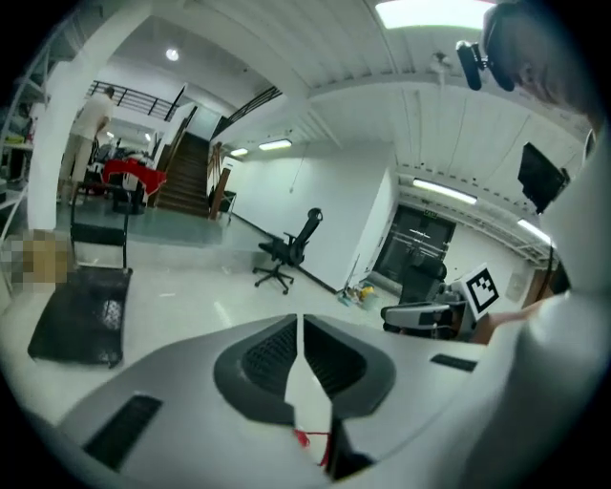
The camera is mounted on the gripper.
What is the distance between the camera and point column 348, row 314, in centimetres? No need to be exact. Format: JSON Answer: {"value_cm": 188}
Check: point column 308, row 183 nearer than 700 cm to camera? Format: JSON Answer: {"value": true}
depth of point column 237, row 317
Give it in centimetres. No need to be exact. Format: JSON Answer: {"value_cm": 113}
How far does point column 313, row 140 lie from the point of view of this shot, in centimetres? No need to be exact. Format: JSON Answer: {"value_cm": 291}
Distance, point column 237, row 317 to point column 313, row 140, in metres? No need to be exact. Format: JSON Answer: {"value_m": 3.64}
